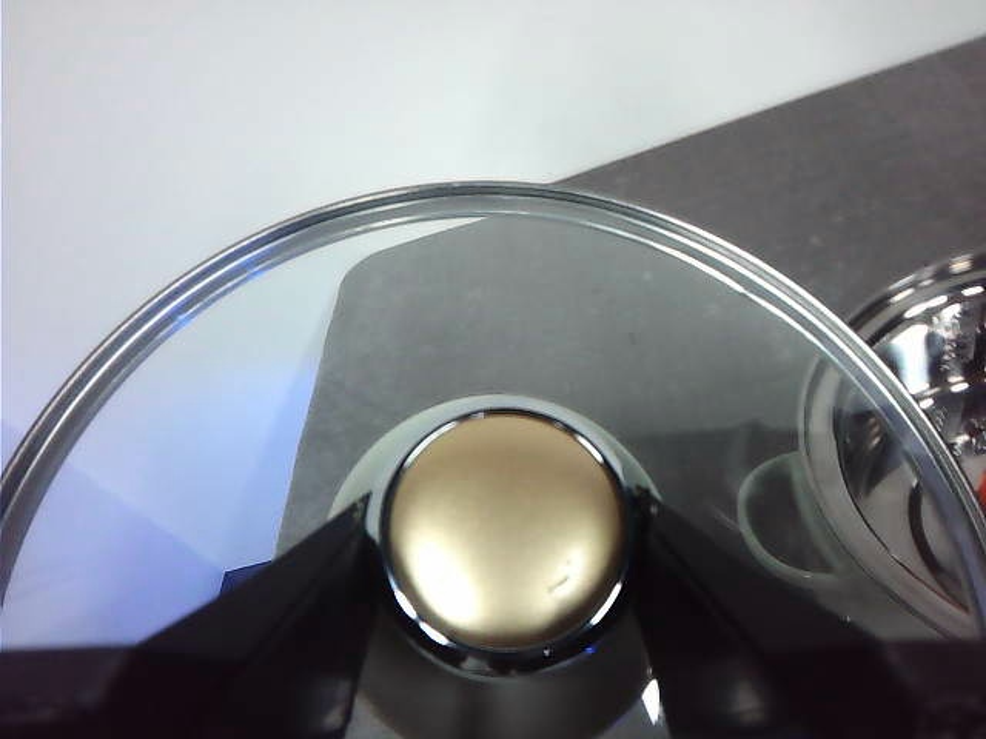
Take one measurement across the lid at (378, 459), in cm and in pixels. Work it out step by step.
Actual span ~ 20.5 cm
Endpoints: (11, 459), (952, 459)
Span in pixels = 952 - 11 = 941 px
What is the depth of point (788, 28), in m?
0.697
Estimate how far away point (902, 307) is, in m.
0.386
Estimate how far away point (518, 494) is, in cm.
10.7
